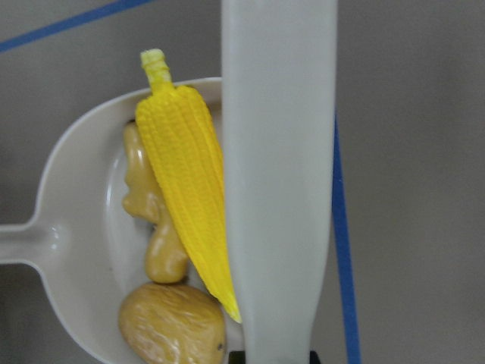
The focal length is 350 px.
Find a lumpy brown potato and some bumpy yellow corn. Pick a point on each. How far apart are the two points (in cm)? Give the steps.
Lumpy brown potato: pixel (170, 322), depth: about 24.0 cm
Bumpy yellow corn: pixel (174, 120), depth: about 22.2 cm
Gap in the image plane: about 13.5 cm
Depth gap = 24.0 - 22.2 = 1.8 cm
Total distance = sqrt(gap in the image plane^2 + depth gap^2) = sqrt(13.5^2 + 1.8^2) = 13.6 cm
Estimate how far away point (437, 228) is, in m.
0.235
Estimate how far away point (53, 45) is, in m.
0.309
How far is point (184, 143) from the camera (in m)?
0.224
